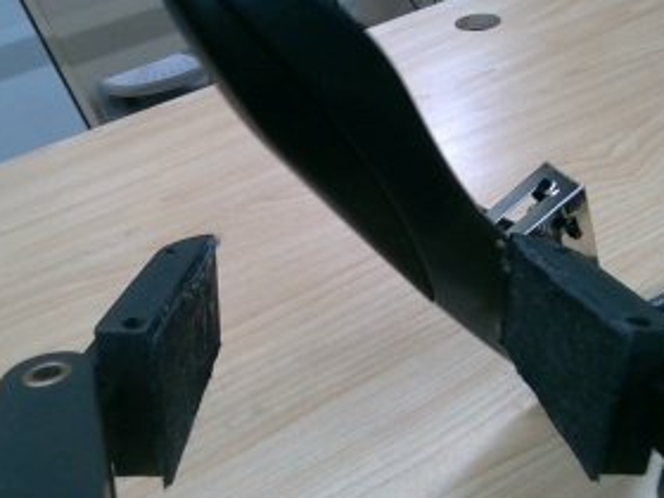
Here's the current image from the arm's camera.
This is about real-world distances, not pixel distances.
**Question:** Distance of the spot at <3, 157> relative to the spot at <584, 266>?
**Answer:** I'd say 153.7 cm.

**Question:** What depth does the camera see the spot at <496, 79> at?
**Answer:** 47.9 cm from the camera.

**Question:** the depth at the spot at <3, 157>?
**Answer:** Estimated at 130.5 cm.

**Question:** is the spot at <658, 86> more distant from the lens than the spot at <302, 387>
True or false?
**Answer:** true

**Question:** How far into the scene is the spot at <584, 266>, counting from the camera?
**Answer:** The spot at <584, 266> sits about 8.9 cm away.

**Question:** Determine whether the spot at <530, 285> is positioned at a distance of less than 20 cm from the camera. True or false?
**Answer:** true

